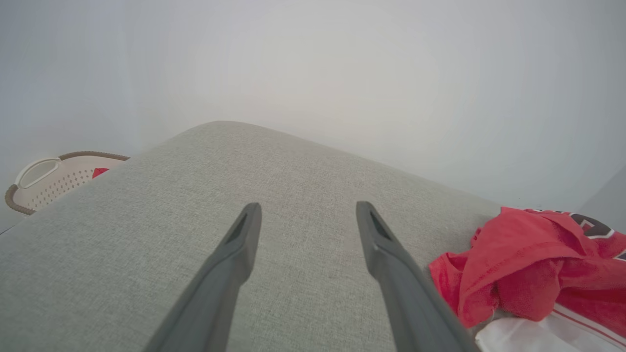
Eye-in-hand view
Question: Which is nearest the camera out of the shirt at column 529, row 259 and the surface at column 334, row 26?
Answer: shirt at column 529, row 259

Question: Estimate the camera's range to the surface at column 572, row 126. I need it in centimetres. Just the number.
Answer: 52.3

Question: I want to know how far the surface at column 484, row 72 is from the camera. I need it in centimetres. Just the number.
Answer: 50.7

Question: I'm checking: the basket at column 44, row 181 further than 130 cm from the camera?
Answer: Nope

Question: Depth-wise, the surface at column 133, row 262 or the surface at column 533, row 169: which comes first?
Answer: surface at column 133, row 262

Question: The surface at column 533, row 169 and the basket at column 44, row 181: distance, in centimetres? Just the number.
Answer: 121.5

